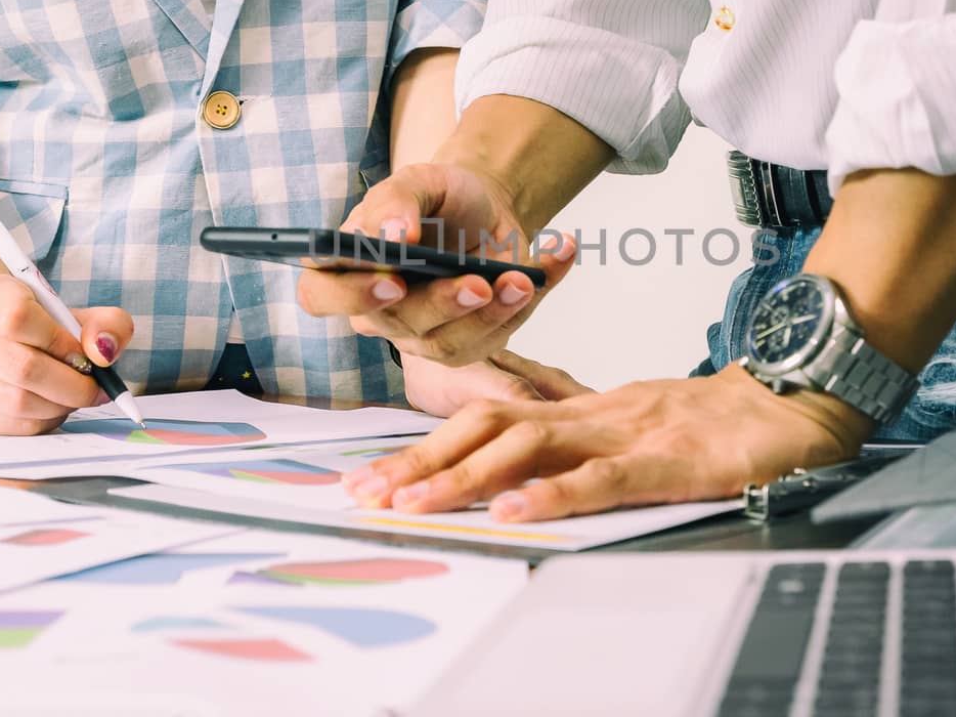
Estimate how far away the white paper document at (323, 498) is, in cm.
54.3
